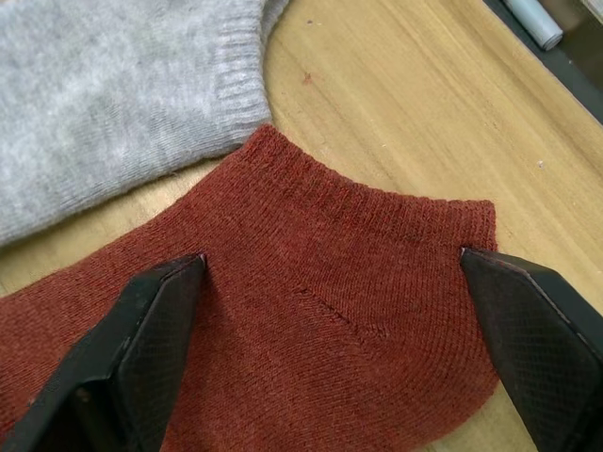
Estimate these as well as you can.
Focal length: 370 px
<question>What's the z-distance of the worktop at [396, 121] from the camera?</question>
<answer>0.125 m.</answer>
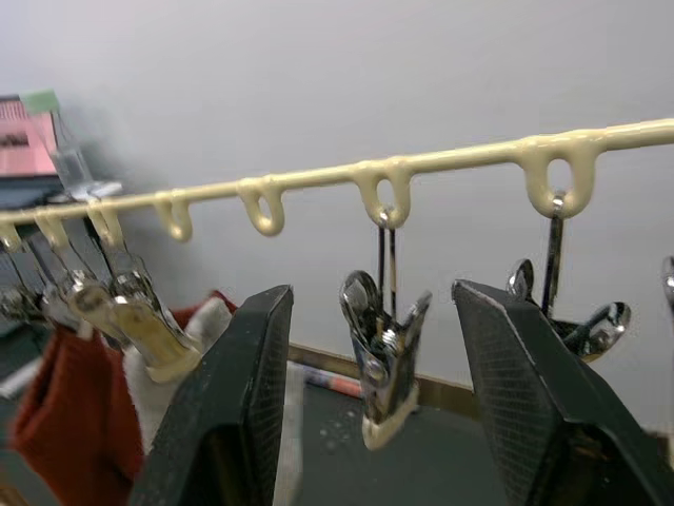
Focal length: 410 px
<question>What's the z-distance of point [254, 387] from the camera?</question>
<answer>0.066 m.</answer>
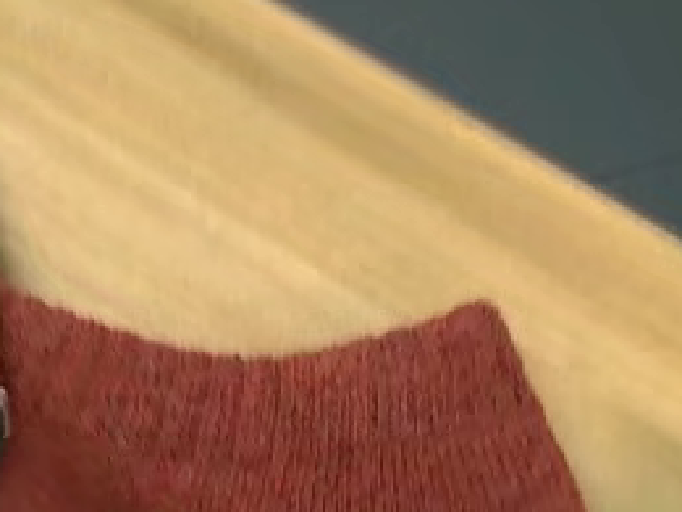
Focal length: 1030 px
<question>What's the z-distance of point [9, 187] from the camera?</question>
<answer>0.143 m.</answer>
